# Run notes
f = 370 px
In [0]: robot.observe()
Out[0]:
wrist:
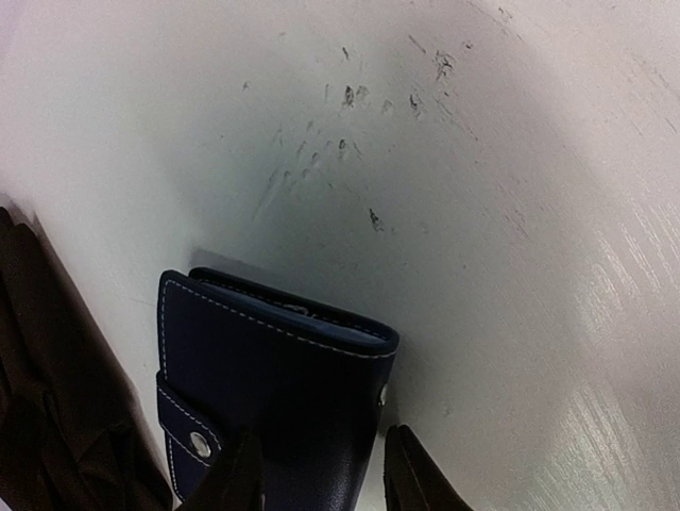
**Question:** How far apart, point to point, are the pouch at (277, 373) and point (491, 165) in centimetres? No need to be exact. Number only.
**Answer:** 7

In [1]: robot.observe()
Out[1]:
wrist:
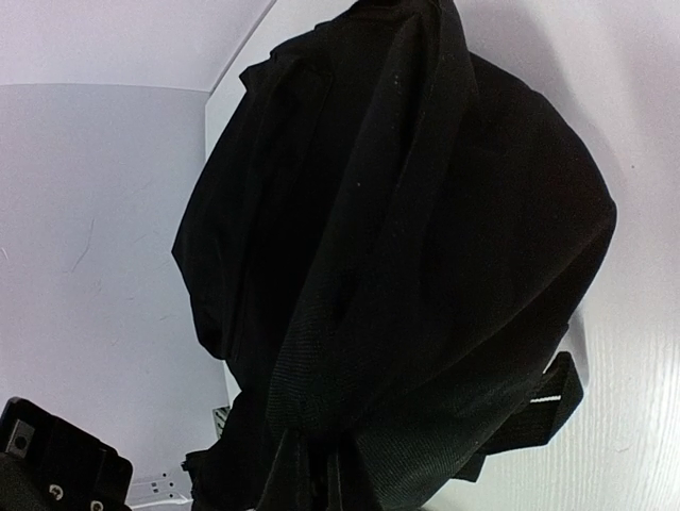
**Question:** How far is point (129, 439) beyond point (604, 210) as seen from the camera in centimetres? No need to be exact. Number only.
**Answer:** 47

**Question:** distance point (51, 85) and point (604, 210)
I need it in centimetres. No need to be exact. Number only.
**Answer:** 95

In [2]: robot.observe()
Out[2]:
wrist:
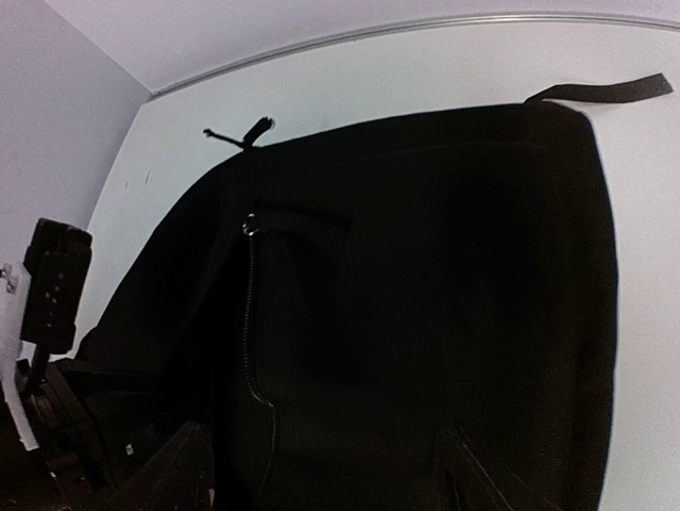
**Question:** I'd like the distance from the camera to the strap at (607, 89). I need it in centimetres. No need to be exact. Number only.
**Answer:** 26

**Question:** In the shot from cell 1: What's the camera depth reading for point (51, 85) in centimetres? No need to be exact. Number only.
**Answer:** 59

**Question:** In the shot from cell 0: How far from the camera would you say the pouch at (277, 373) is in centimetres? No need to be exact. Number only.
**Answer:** 9

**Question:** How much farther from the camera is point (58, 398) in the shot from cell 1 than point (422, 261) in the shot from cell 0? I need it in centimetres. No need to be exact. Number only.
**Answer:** 46

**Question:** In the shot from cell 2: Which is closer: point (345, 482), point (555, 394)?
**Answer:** point (555, 394)

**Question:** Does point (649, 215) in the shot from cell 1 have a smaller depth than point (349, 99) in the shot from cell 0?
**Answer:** no

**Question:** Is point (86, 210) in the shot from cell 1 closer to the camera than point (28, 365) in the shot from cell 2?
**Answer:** no

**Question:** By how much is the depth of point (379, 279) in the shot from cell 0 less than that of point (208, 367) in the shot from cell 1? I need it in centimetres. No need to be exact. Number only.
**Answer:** 65

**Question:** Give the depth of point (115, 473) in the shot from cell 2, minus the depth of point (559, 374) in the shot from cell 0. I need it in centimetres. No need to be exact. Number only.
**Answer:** 5

